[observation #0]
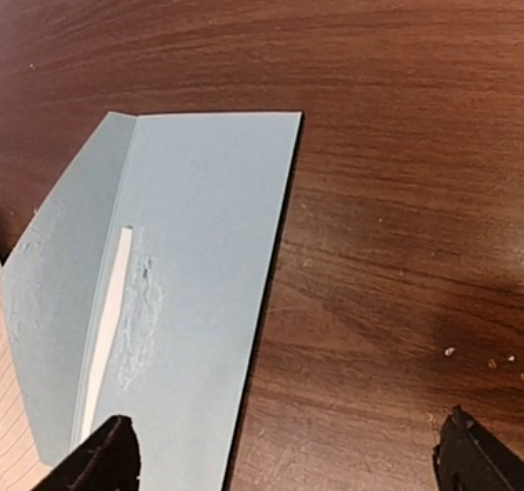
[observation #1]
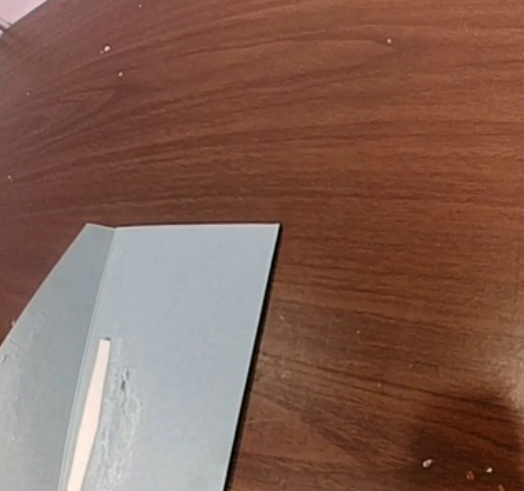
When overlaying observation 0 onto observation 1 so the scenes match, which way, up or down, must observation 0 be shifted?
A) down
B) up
A) down
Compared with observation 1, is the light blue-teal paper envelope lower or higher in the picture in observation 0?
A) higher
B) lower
A) higher
